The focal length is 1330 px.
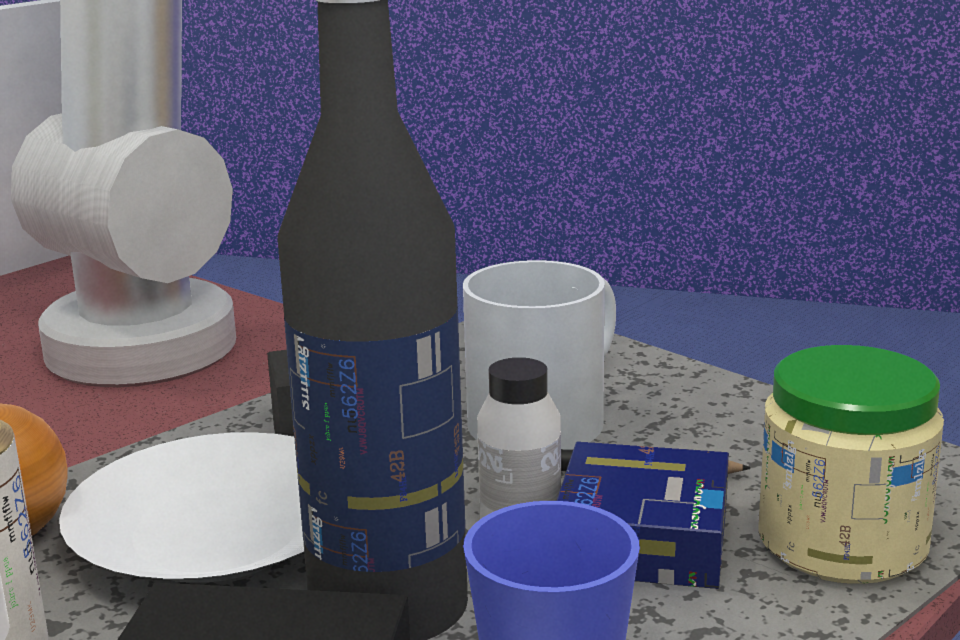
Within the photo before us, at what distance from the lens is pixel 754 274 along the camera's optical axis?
301.1 centimetres

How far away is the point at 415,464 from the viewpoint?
575 mm

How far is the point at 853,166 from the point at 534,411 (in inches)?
92.64

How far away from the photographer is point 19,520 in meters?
0.523

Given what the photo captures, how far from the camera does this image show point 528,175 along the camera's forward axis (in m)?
3.090

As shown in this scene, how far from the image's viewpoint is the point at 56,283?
1096 mm

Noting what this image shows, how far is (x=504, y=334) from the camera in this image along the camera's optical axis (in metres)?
0.756

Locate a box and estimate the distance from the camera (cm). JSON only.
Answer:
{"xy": [658, 505], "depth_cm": 65.4}

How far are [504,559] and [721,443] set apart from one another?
281 millimetres

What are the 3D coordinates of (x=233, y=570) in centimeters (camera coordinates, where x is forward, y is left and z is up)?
(62.7, 11.6, -11.8)

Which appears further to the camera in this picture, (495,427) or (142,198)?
(142,198)

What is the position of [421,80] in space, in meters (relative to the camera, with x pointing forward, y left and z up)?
(3.087, 0.136, 0.555)

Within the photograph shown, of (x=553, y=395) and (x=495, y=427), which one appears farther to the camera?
(x=553, y=395)

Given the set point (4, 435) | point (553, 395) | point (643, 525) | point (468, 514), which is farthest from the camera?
point (553, 395)

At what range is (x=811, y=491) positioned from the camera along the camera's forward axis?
0.628 metres

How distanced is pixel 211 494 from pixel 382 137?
0.280 metres

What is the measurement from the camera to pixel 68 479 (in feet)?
2.510

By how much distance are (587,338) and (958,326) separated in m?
2.273

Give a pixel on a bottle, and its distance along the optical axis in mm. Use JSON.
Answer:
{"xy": [518, 437], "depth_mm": 667}
